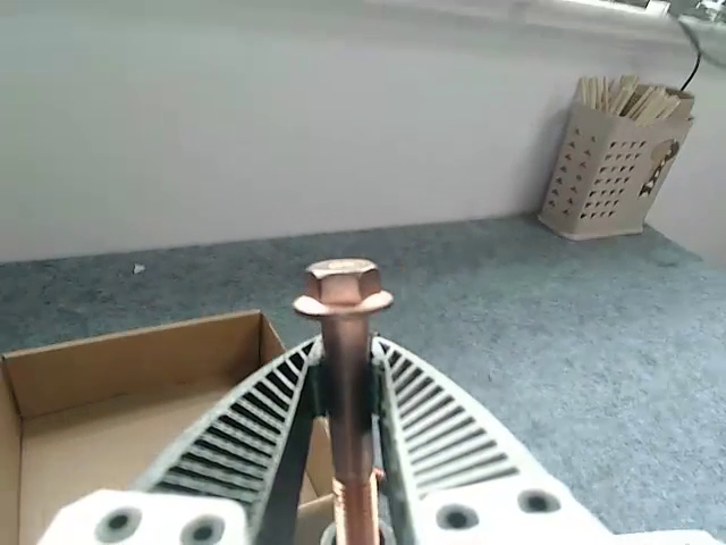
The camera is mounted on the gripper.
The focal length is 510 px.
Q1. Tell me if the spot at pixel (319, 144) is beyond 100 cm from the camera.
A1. Nope.

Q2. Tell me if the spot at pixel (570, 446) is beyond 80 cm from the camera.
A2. Nope.

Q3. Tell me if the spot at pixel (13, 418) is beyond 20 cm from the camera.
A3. Yep.

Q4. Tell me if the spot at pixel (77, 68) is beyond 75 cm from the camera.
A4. Nope.

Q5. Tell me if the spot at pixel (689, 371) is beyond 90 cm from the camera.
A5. Nope.

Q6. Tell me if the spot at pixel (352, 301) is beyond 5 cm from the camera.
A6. Yep.

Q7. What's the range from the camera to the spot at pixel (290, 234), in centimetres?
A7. 54.7

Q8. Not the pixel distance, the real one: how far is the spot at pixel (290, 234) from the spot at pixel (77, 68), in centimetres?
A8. 24.1

